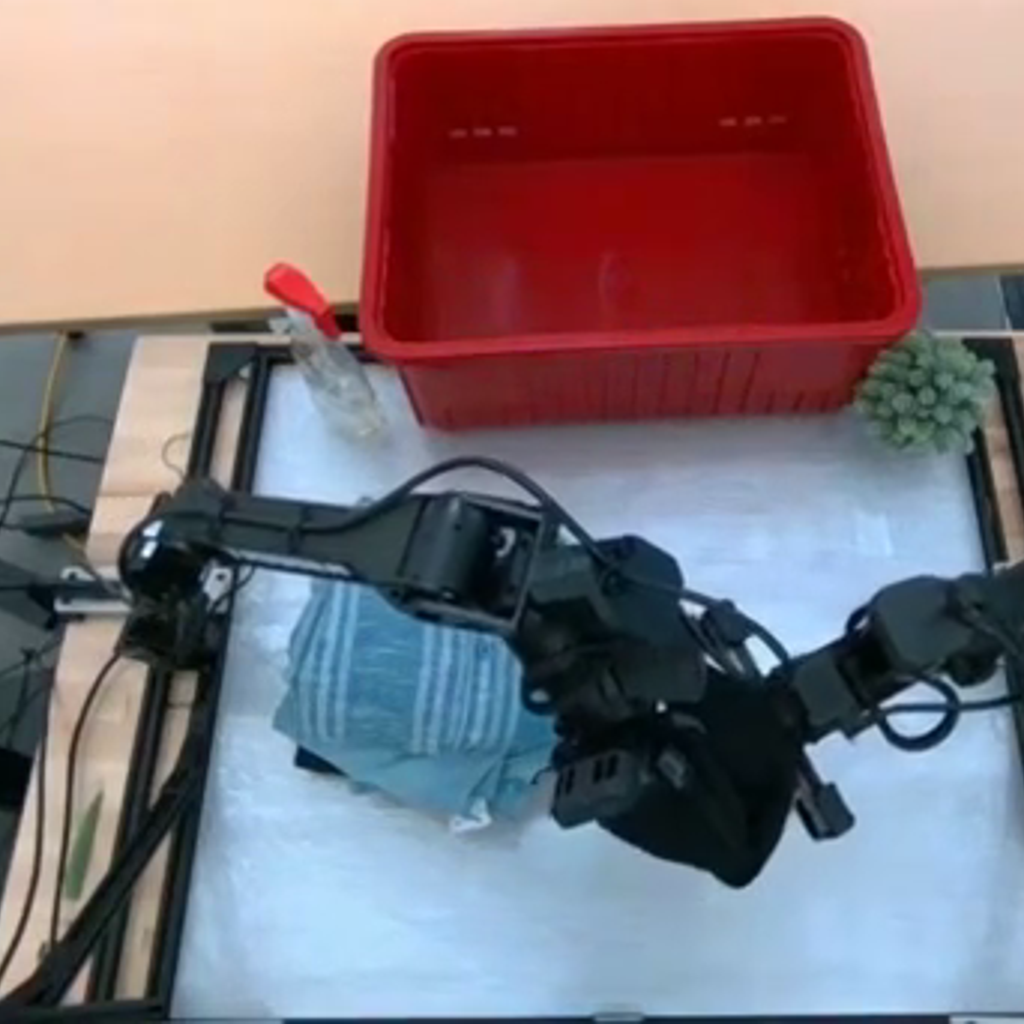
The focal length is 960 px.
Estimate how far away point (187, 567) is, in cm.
64.7
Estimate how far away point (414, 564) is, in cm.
55.2
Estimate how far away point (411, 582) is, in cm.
55.5
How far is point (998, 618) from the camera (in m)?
0.70
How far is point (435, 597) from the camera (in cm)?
56.5
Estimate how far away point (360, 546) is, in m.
0.57
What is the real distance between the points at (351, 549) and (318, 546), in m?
0.03
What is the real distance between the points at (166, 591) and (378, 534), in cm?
19.3
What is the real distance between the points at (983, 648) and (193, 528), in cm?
56.0
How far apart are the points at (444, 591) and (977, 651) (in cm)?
40.2
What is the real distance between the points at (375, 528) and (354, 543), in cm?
1.6
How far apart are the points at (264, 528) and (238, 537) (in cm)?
1.9
